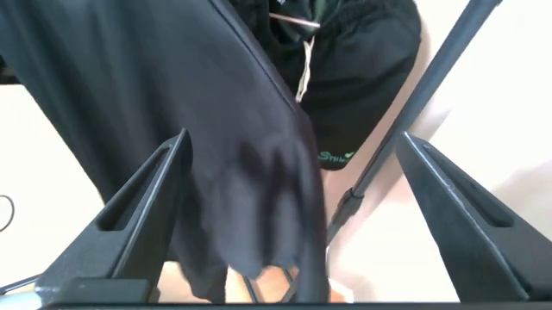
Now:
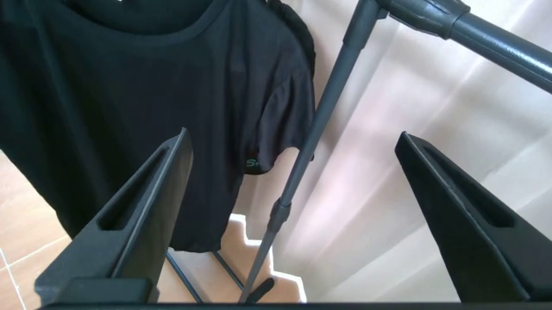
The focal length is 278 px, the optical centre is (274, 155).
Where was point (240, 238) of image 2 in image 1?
hidden
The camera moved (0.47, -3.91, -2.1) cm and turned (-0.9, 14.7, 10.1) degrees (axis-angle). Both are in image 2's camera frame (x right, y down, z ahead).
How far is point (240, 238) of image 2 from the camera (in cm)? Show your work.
Same point in image 1: hidden, so can't triangulate
Depth ≈ 125.1 cm
